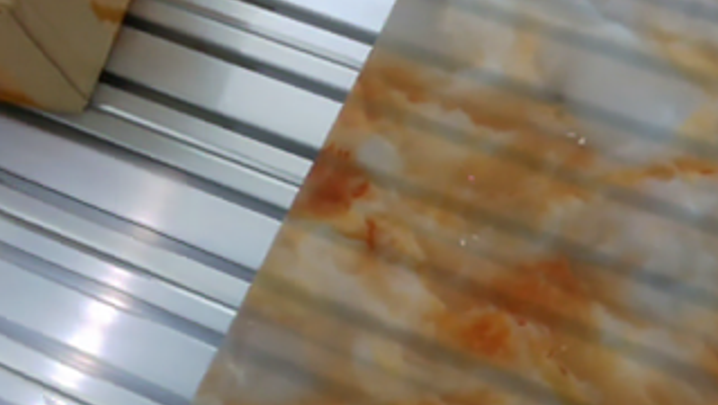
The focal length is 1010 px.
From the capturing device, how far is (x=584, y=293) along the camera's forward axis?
0.539 metres

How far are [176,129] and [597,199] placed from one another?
25.5 centimetres

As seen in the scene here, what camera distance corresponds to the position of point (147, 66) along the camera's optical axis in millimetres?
648

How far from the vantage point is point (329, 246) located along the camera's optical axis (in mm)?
579

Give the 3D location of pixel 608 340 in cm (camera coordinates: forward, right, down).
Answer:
(52.7, 13.2, 7.3)

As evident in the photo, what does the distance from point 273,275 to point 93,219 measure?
0.118 m

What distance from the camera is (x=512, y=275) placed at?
551mm

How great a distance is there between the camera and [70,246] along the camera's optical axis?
61.5 centimetres

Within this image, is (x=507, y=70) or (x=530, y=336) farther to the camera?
(x=507, y=70)

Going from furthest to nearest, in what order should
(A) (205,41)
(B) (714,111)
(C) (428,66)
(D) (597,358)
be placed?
(A) (205,41)
(C) (428,66)
(B) (714,111)
(D) (597,358)

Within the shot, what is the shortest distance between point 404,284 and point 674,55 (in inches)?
8.01

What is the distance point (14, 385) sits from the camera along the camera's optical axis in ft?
1.936

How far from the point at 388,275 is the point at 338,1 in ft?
0.591

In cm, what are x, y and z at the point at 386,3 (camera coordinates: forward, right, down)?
(62.9, 1.7, -12.1)

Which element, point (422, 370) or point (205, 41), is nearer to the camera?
point (422, 370)

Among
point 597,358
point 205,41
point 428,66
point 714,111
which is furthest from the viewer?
point 205,41

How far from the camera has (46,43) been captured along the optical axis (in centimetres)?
57.5

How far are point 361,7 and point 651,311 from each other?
25.6cm

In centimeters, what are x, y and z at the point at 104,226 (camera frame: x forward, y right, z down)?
(61.5, -14.9, 1.5)

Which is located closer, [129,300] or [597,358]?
[597,358]

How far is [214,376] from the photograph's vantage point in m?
0.566

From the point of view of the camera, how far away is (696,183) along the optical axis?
0.547 metres

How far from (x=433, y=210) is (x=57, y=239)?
224mm
